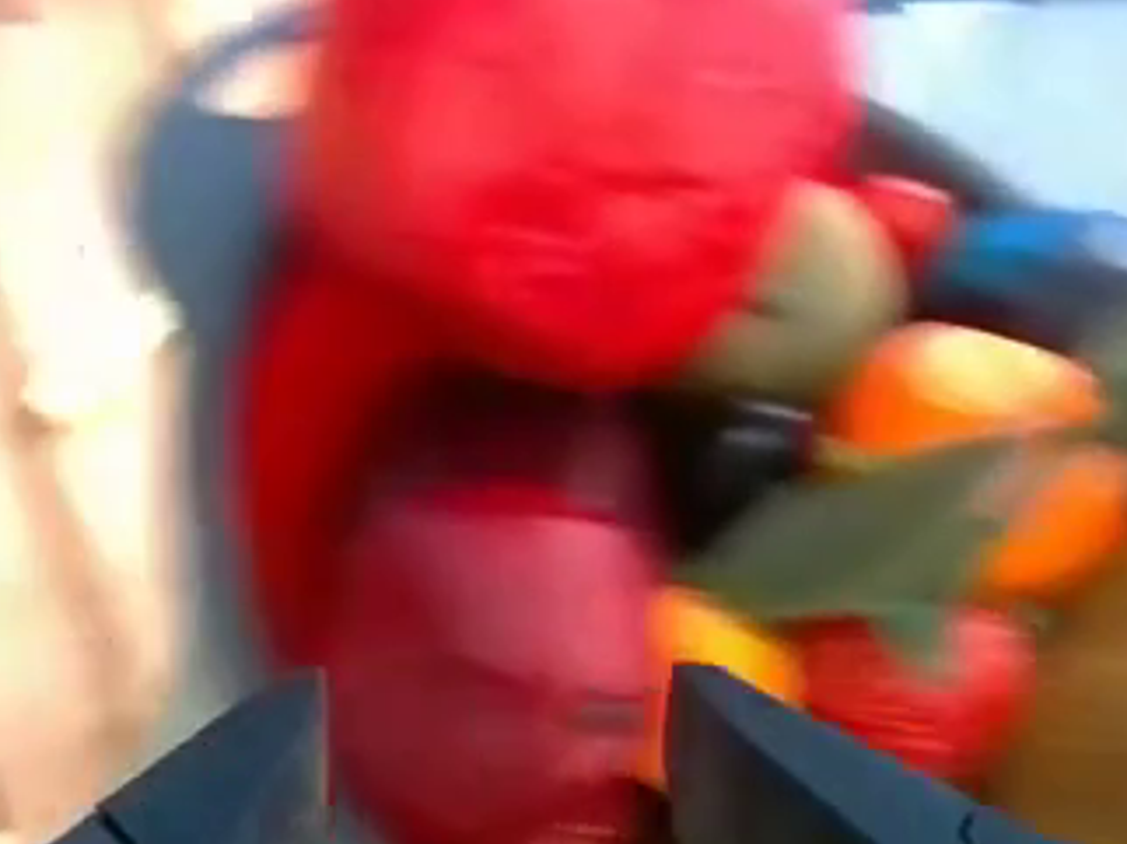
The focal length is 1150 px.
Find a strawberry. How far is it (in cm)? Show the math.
Pixel: (936, 719)
Edges: (806, 696), (1027, 696)
Size in pixels = 1027 - 806 = 221 px
Physical size ≈ 3.1 cm
Depth = focal length · physical size / size in pixels = 1150 · 3.1 / 221 = 16.1 cm
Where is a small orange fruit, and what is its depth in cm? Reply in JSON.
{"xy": [953, 383], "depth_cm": 16.7}
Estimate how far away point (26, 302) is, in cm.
41.2
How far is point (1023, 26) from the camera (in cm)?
228.3
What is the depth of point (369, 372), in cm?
17.9
